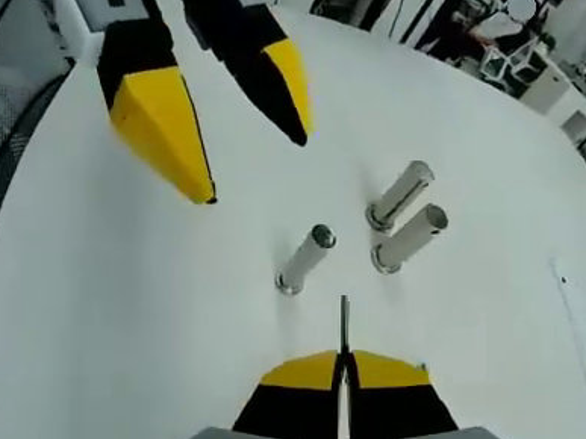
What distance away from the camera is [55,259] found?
0.522 ft

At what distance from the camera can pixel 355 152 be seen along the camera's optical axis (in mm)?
293

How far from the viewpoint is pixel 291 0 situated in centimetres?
163.0

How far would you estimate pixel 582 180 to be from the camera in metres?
0.546

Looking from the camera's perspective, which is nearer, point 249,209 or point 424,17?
point 249,209

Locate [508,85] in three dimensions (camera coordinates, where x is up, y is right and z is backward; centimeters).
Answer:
(142.4, 223.7, -260.4)

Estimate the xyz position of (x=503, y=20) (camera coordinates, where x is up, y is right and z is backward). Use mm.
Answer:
(1491, 1522, -1648)

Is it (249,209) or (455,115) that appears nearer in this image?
(249,209)

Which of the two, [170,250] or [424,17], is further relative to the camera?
[424,17]

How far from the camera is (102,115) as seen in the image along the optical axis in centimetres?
22.5

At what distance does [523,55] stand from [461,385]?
3.545 m

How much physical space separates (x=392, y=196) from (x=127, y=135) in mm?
187

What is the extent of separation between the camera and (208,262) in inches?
7.65

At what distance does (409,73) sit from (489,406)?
0.464m

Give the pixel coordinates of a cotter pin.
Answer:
[341,320]

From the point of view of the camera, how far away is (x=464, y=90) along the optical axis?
49.7 centimetres

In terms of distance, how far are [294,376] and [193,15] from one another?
155 millimetres

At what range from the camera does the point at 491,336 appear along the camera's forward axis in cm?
22.5
